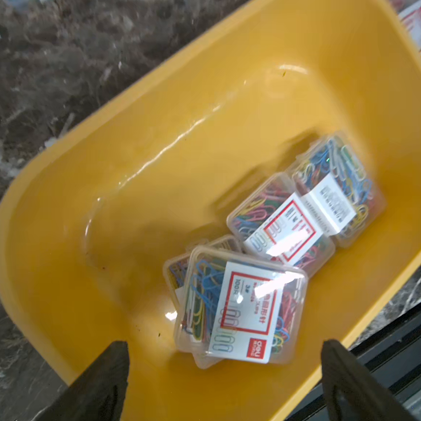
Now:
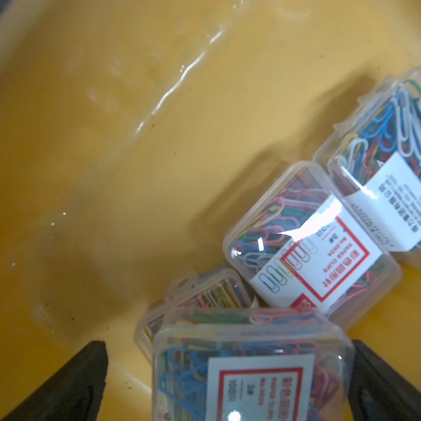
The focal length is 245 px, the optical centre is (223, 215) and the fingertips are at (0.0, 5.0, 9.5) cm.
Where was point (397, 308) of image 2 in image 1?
[332, 273]
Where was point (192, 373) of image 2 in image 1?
[210, 277]
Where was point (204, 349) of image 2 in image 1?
[218, 266]
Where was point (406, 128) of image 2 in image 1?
[335, 162]
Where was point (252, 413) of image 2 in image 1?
[246, 304]
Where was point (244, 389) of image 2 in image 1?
[243, 287]
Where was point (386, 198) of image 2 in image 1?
[324, 199]
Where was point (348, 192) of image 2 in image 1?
[303, 193]
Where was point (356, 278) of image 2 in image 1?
[308, 247]
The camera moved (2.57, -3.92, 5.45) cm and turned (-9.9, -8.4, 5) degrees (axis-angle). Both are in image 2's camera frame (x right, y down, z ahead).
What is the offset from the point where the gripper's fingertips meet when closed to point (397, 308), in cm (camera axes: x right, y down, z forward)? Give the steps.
Match in image 1: (332, 273)
Lens distortion: small
Corrected for the turn = (332, 273) rotated by (9.9, 8.4, -5) degrees = (378, 221)
Disparity in y = 221 - 308 = -87 px
Pixels from centre = 221 - 215 = 6 px
Depth = (focal length × move down - pixels from centre × move ahead) / disparity = (245 × (-3.92) - 6 × 5.45) / (-87) = (-960.4 - 32.7) / (-87) = -993.1 / (-87) = 11.4 cm
Right of the camera ≈ 8.1 cm
Down from the camera ≈ 4.1 cm
Offset = (right, down, depth) - fingertips = (8.1, 4.1, 11.4) - (0.0, 5.0, 9.5) = (8.1, -0.9, 1.9) cm
Between the fingers? no
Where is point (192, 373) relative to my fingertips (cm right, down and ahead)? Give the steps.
Match in image 1: (210, 277)
Lens distortion: small
Corrected for the turn = (210, 277) rotated by (9.9, 8.4, -5) degrees = (249, 233)
Disparity in y = 233 - 373 = -140 px
Pixels from centre = 233 - 215 = 18 px
Depth = (focal length × move down - pixels from centre × move ahead) / disparity = (245 × (-3.92) - 18 × 5.45) / (-140) = (-960.4 - 98.1) / (-140) = -1058.5 / (-140) = 7.6 cm
Right of the camera ≈ -1.0 cm
Down from the camera ≈ 4.6 cm
Offset = (right, down, depth) - fingertips = (-1.0, 4.6, 7.6) - (0.0, 5.0, 9.5) = (-1.0, -0.4, -1.9) cm
Between the fingers? maybe
